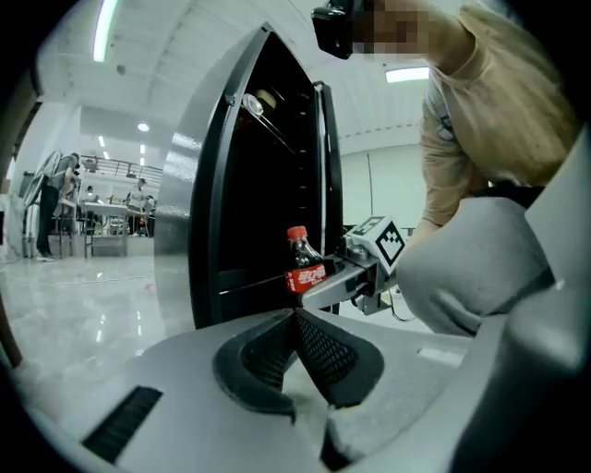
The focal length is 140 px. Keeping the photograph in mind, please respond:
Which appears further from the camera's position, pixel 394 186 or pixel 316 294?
pixel 394 186

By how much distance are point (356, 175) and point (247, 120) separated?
352.7 centimetres

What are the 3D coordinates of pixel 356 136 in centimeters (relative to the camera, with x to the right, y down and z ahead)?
(148.8, -246.4, 278.6)

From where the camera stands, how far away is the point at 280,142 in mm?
324

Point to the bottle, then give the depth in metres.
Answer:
(303,263), 0.191 metres

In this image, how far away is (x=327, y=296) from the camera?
0.174 m

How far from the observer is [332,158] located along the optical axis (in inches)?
16.09

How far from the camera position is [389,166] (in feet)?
8.845

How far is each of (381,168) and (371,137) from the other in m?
0.799

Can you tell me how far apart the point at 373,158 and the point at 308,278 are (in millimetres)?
3805

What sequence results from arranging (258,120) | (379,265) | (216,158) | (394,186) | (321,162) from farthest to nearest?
1. (394,186)
2. (321,162)
3. (258,120)
4. (379,265)
5. (216,158)

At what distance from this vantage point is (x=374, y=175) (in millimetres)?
2890

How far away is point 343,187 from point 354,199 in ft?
1.351

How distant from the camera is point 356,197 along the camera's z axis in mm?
3148

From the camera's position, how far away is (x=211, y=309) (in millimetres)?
136

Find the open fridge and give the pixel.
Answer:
(249,185)

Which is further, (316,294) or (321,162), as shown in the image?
(321,162)

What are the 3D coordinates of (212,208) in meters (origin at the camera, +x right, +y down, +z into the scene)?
(-0.095, -0.034, 0.145)

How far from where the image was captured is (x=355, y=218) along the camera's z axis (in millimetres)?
3178
